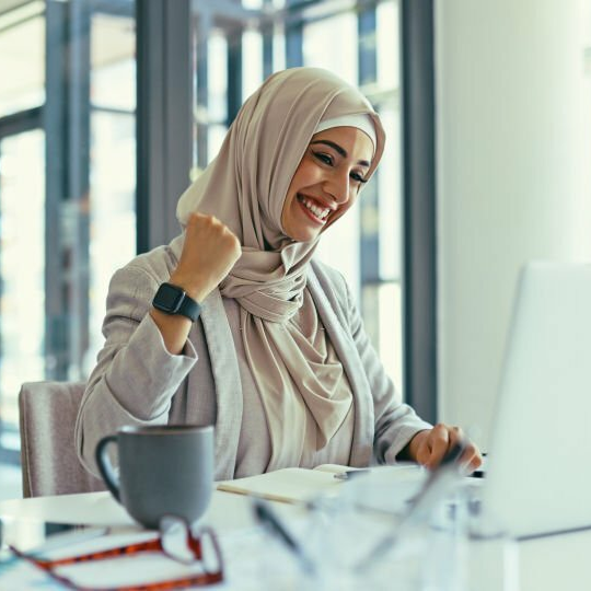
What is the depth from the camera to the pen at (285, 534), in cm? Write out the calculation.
Opposite edges: (252, 499), (314, 576)
True size parallel to the image plane: about 5.4 cm
Apparent size = sqrt((314 - 252)^2 + (576 - 499)^2) = 99 px
Focal length: about 990 px
Depth = focal length * true size / apparent size = 990 * 5.4 / 99 = 54.0 cm
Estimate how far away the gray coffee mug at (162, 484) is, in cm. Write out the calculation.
Opposite edges: (95, 465), (215, 465)
True size parallel to the image plane: about 10.2 cm
Apparent size = 215 - 95 = 120 px
Depth = focal length * true size / apparent size = 990 * 10.2 / 120 = 84.2 cm
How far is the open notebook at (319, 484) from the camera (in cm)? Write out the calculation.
Opposite edges: (216, 489), (424, 470)
True size parallel to the image plane: about 23.1 cm
Apparent size = sqrt((424 - 216)^2 + (489 - 470)^2) = 209 px
Depth = focal length * true size / apparent size = 990 * 23.1 / 209 = 109.4 cm
